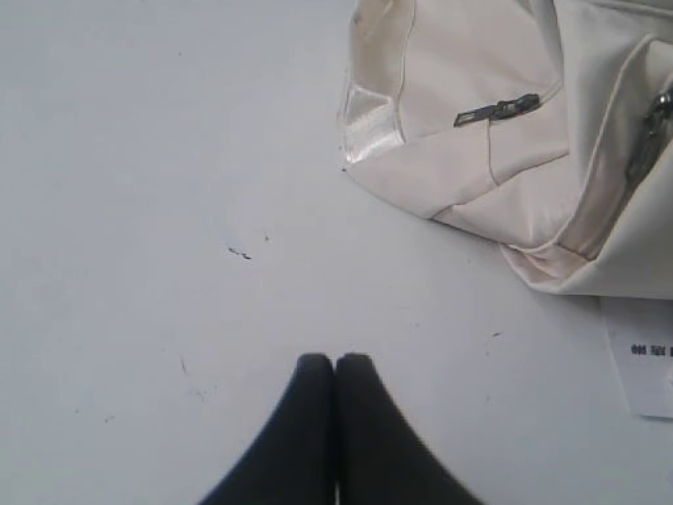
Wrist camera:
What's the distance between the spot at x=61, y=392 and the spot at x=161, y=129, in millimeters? Roughly 192 millimeters.
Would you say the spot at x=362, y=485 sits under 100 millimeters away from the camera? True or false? true
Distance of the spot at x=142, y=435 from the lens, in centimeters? I'd say 25.8 centimeters.
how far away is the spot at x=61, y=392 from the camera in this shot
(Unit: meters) I'd estimate 0.271 meters.
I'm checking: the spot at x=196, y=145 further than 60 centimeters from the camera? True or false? false
